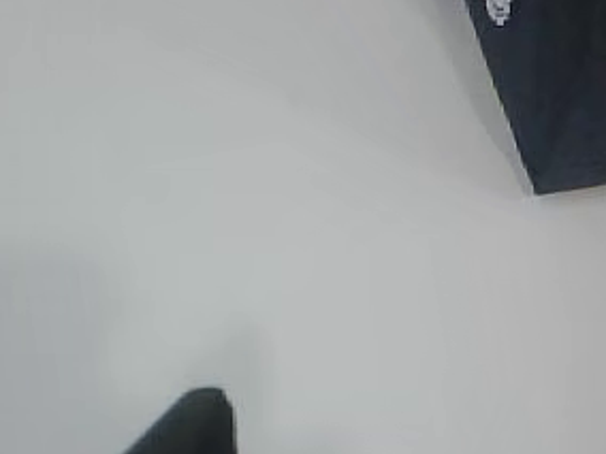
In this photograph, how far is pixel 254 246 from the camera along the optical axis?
456 millimetres

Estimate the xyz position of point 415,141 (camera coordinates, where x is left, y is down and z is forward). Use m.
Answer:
(-0.051, -0.039, 0.477)

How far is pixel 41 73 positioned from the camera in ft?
1.73

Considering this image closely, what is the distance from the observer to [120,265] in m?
0.46

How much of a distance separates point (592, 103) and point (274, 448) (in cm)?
18.1

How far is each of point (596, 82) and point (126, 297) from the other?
8.33 inches

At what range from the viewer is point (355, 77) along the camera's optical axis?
1.649 feet

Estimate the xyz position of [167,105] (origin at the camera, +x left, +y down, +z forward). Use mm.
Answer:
(64, -58, 507)

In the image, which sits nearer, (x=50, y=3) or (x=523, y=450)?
(x=523, y=450)

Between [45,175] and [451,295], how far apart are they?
19.4cm

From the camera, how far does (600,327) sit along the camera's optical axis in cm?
41.3

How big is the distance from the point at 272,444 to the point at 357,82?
18.3cm

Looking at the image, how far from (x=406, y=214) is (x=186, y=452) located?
35.8 centimetres

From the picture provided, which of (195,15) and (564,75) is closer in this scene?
(564,75)

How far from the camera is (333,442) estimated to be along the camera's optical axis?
40.3 cm

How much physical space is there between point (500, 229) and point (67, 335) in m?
0.18

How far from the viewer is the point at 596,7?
36.1 centimetres

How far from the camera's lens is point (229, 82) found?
0.51 m

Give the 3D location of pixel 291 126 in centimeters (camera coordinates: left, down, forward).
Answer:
(0.5, -4.7, 49.1)

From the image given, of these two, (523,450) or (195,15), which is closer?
(523,450)

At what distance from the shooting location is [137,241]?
1.528 ft
